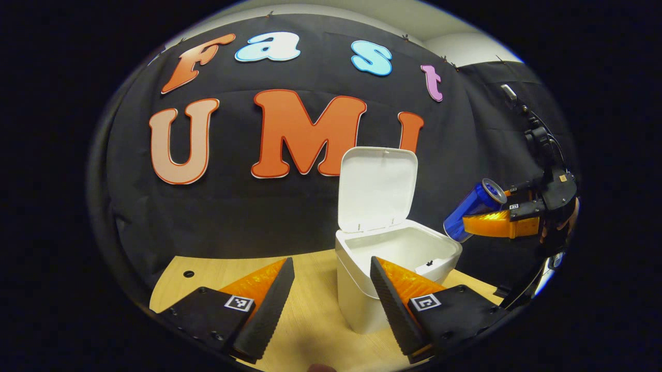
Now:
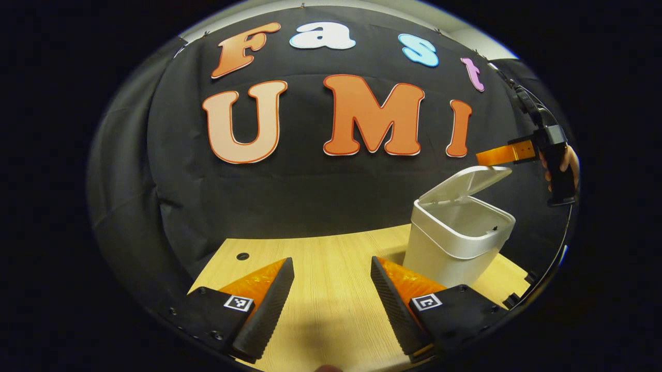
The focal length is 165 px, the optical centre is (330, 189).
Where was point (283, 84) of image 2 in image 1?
[215, 103]
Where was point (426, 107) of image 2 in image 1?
[369, 121]
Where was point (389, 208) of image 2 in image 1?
[327, 232]
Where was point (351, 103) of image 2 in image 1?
[281, 120]
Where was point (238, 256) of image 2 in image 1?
[184, 273]
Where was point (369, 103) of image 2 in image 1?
[300, 120]
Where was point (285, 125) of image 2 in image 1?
[216, 146]
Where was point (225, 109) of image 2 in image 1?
[165, 127]
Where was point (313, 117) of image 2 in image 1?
[241, 136]
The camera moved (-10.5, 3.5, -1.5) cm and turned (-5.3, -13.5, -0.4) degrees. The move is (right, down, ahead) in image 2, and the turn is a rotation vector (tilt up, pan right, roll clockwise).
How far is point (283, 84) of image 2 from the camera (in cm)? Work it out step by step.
Match in image 1: (215, 103)
Lens distortion: too large to triangulate
Depth by eye ≈ 39.6 cm
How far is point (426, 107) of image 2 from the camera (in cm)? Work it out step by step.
Match in image 1: (369, 121)
Lens distortion: too large to triangulate
Depth by eye ≈ 46.9 cm
